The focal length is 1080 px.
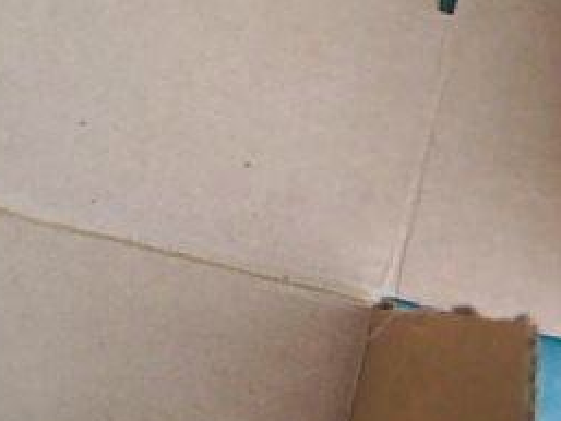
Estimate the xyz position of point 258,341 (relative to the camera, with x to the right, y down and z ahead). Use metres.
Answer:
(-0.004, 0.025, 0.205)

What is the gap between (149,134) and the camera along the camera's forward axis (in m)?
0.209

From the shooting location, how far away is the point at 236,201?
210 millimetres

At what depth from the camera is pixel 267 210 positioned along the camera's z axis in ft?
0.686

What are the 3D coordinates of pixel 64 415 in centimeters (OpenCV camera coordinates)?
(-3.9, 3.7, 19.8)

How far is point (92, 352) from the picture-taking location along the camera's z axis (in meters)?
0.201

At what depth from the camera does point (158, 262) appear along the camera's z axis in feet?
0.673

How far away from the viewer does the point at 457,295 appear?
214 mm

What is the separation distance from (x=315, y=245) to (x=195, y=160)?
1.11 inches

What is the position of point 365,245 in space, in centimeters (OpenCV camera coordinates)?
(1.7, 0.7, 21.3)

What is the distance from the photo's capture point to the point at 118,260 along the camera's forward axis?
20.4 cm

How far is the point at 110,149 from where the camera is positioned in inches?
8.14

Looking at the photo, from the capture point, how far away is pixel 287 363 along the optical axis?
0.206 m
